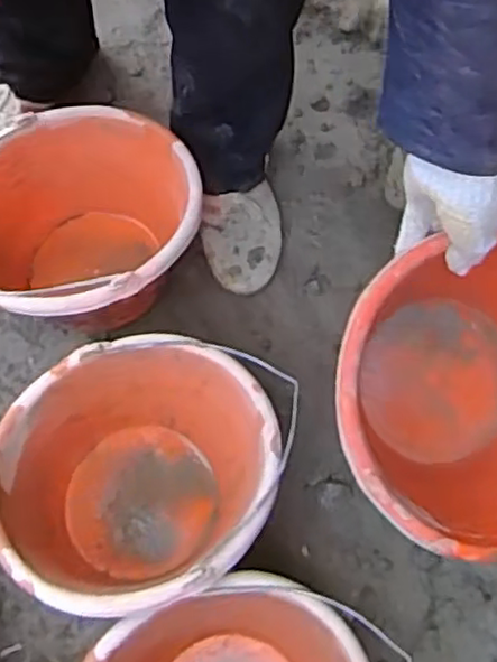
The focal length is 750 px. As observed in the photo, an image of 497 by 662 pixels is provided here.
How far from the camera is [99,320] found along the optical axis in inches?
33.04

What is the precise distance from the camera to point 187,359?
0.743m

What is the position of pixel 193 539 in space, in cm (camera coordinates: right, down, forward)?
(-5.3, 21.2, 82.4)

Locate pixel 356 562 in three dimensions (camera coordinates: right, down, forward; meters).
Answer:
(0.116, 0.239, 0.816)

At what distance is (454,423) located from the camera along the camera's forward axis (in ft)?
2.359

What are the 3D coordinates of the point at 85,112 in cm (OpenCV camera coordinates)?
(-17.6, -24.1, 81.8)

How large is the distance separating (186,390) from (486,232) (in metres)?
0.383

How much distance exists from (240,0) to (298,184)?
0.388m

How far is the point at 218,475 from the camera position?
0.833m

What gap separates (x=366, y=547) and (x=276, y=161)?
477 millimetres

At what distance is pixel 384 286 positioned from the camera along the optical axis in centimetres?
57.3

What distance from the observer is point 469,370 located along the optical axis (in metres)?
0.716

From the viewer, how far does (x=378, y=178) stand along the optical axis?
93.3 centimetres

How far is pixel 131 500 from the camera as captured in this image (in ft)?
2.728

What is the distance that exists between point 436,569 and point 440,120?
1.767 feet

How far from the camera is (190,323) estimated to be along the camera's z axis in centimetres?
89.8

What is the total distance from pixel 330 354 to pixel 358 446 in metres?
0.314
